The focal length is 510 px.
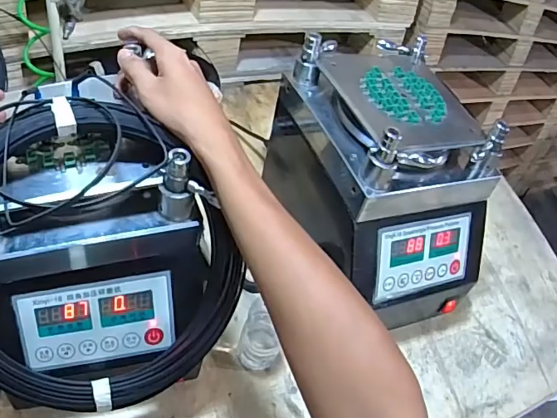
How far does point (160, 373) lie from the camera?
456 mm

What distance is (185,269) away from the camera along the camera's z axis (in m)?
0.482

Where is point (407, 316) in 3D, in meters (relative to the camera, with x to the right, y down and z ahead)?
(0.189, 0.139, 0.692)

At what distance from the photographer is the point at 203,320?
0.471 meters

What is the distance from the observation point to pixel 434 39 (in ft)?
4.072

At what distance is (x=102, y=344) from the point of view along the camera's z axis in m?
0.461

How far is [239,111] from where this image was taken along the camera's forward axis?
0.931 meters

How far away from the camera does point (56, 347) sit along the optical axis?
44.1 centimetres

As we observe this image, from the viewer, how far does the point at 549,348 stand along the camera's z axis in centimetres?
73.7

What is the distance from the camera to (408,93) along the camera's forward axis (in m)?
0.584
